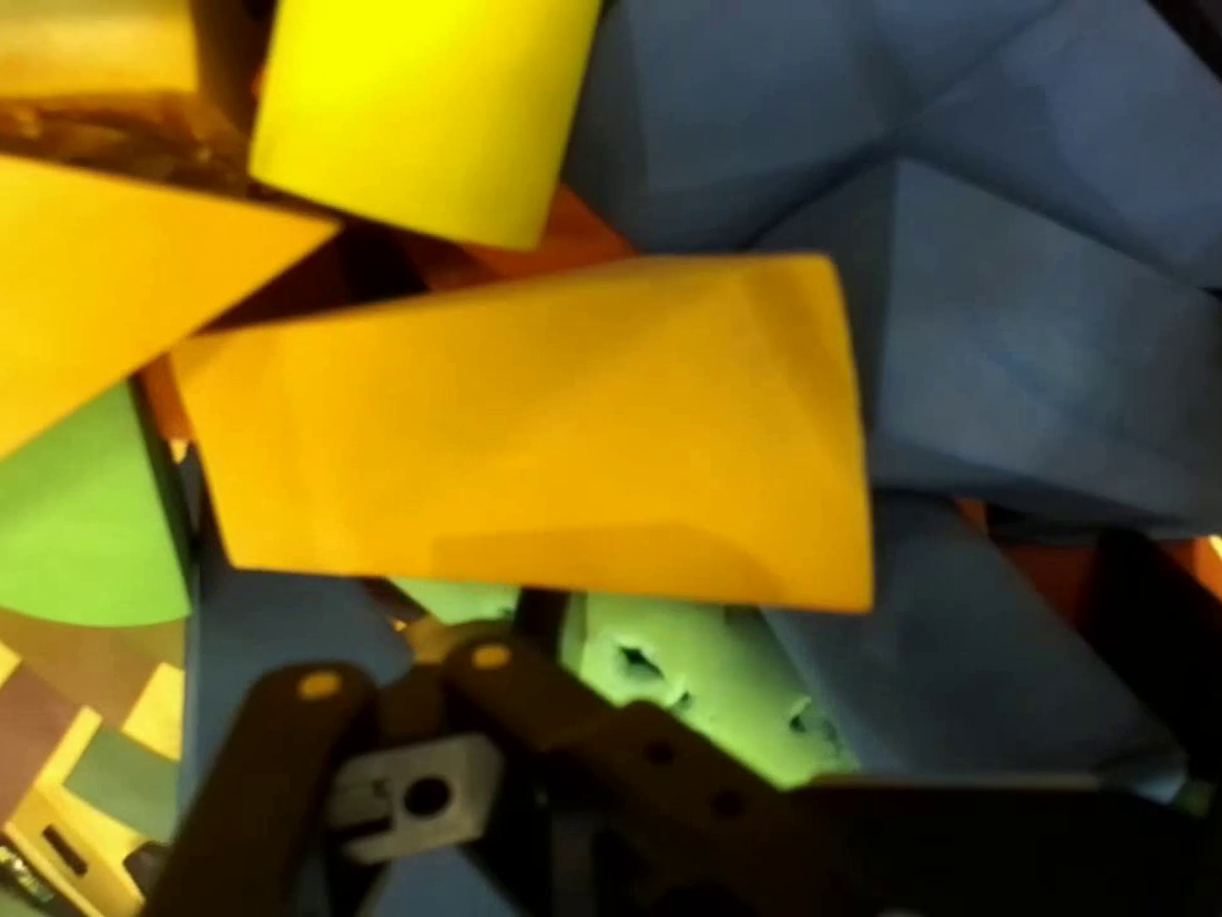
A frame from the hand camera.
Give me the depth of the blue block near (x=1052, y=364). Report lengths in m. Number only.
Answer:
0.128
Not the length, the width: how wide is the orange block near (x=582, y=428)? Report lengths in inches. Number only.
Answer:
1.7
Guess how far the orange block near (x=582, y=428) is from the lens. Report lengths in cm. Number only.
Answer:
12.2
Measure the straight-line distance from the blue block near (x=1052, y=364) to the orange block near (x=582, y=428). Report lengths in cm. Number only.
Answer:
6.5
